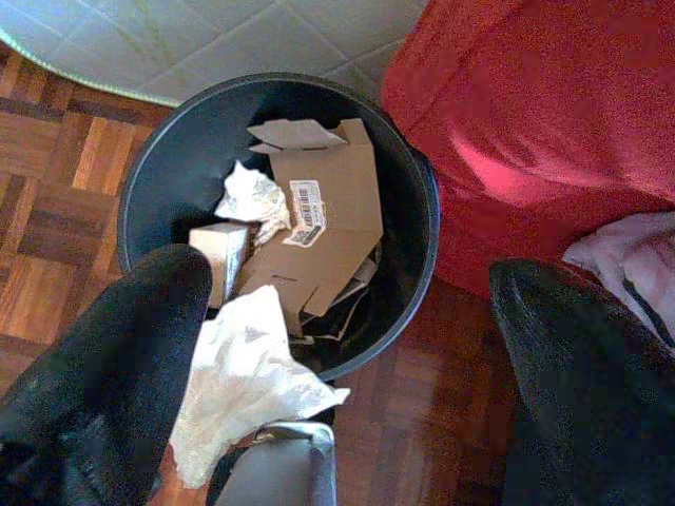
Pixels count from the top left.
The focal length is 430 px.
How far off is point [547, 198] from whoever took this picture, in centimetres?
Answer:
35.7cm
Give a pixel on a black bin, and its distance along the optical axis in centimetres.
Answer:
[149, 211], 40.5cm
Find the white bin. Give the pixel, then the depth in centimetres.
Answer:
No white bin in view, so I can't say.
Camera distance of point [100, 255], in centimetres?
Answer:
66.3cm
